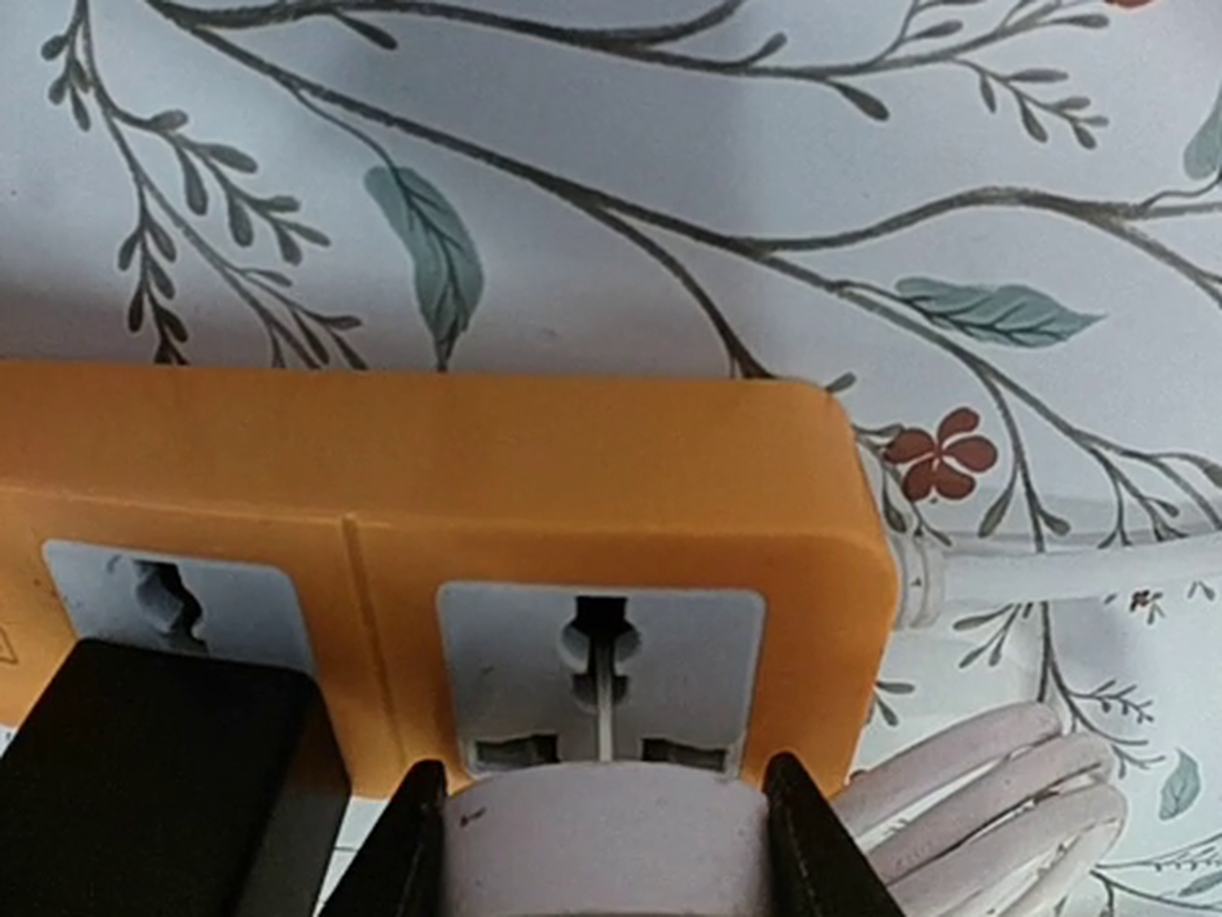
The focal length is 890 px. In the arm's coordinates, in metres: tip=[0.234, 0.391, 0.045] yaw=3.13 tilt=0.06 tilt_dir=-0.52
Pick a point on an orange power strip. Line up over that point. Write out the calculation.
Orange power strip: at (387, 488)
Where the gripper would land: (606, 767)
Gap right in the image ≈ -0.022 m
Gap up in the image ≈ 0.037 m
Image right, in the arm's axes = (cos(yaw), sin(yaw)) = (cos(3.13), sin(3.13)) = (-1.000, 0.012)
Image up, in the arm's axes = (-sin(yaw), cos(yaw)) = (-0.012, -1.000)
Move = gap right × image right + gap up × image up = -0.022 × (-1.000, 0.012) + 0.037 × (-0.012, -1.000) = (0.022, -0.037) m
Goal = tip + move = (0.234, 0.391) + (0.022, -0.037) = (0.256, 0.354) m
Distance to move = √(0.022² + (-0.037)²) = 0.043 m
Lined up before moving (within 0.02 m)? 0.043 ≥ 0.02, so no
